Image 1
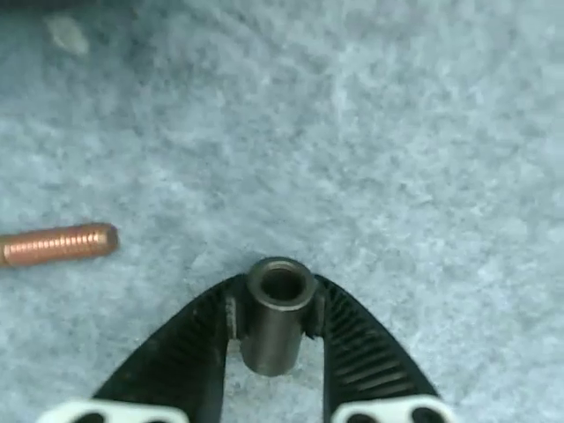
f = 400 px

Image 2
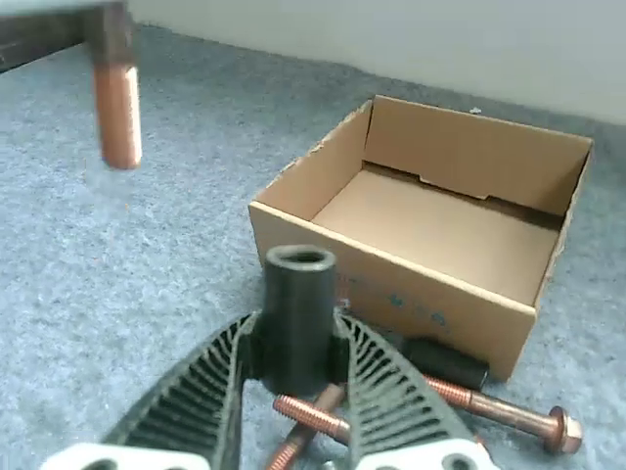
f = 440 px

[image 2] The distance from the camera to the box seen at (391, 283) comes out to 0.211 metres.
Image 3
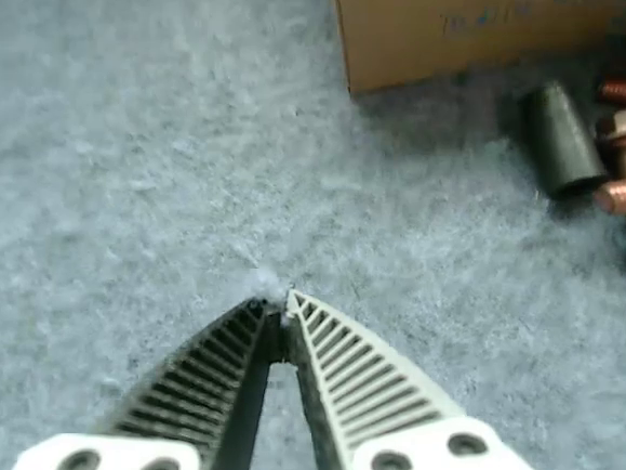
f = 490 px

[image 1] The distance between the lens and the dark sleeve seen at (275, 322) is 0.105 metres.
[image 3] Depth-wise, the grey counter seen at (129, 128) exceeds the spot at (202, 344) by 0.090 metres.
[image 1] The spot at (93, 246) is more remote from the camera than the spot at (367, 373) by 0.023 metres.
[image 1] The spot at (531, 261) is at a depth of 0.115 metres.
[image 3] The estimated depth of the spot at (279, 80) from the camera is 0.192 metres.
